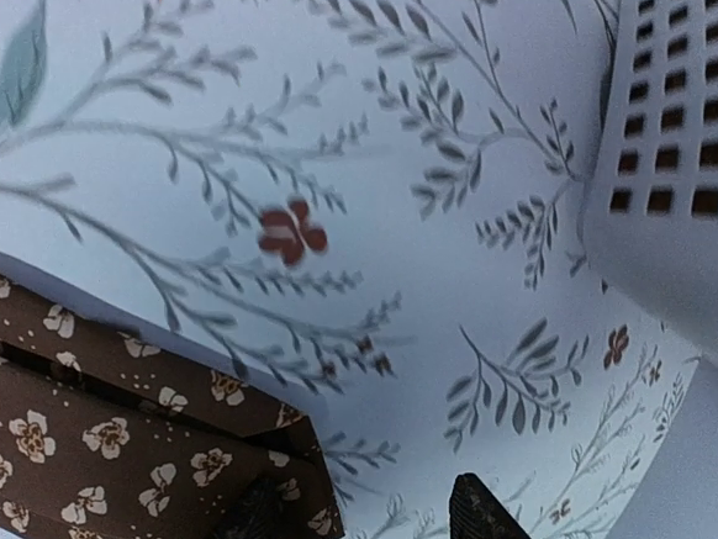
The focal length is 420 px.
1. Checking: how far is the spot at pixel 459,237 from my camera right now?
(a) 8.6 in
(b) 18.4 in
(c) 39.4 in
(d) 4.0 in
d
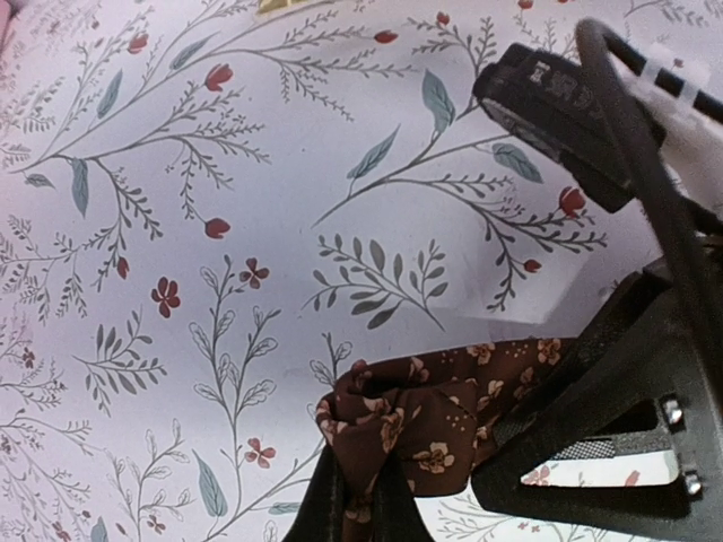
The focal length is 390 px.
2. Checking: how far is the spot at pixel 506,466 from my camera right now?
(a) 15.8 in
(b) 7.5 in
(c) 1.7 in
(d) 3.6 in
d
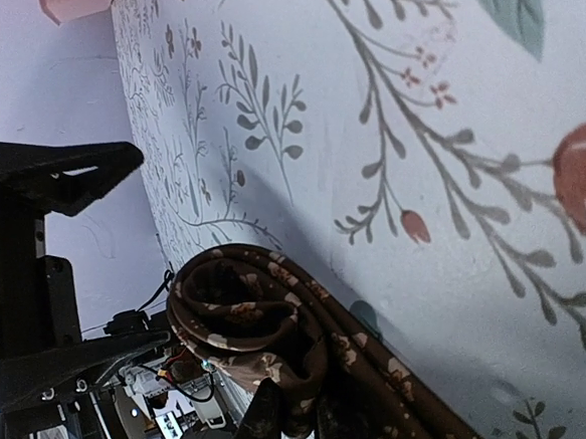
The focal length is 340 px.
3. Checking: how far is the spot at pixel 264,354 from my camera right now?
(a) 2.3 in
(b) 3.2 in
b
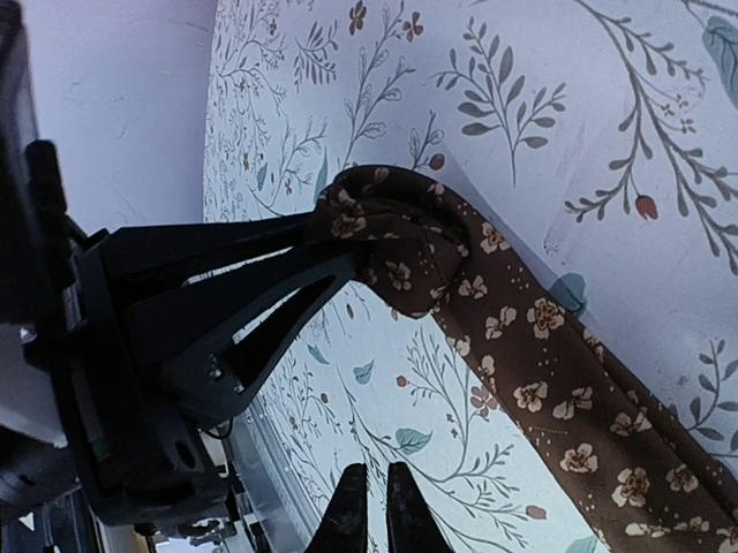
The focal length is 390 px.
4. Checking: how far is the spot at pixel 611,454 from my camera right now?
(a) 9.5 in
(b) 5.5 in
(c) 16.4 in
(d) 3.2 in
d
